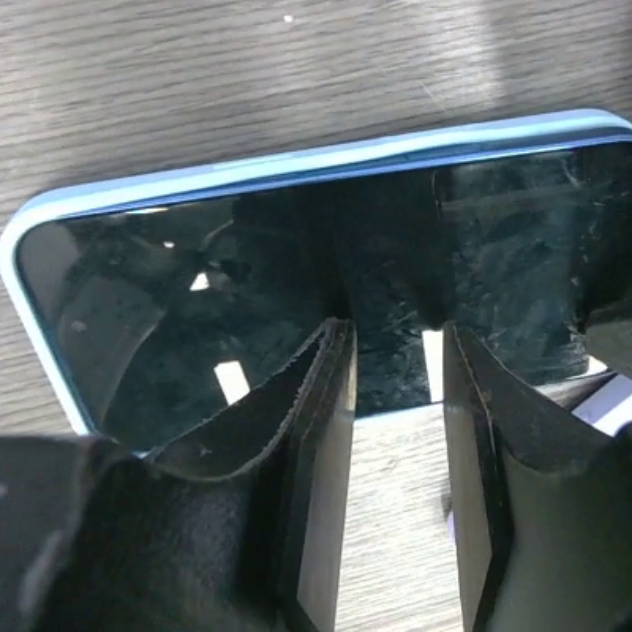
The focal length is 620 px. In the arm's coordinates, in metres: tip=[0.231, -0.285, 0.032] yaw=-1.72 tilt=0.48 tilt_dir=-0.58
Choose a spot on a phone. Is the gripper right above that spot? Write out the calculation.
Phone: pixel (168, 288)
Spot straight below the gripper: (392, 321)
Gap right in the picture ≈ -0.052 m
Gap up in the picture ≈ 0.013 m
Picture right, in the arm's axes = (cos(yaw), sin(yaw)) = (cos(-1.72), sin(-1.72)) = (-0.149, -0.989)
Picture up, in the arm's axes = (-sin(yaw), cos(yaw)) = (0.989, -0.149)
Move = gap right * picture right + gap up * picture up = -0.052 * (-0.149, -0.989) + 0.013 * (0.989, -0.149) = (0.021, 0.049) m
New position = tip + move = (0.231, -0.285) + (0.021, 0.049) = (0.252, -0.236) m
Distance to move = sqrt(0.021^2 + 0.049^2) = 0.053 m
Lined up (within 0.02 m)? 0.053 >= 0.02, so no
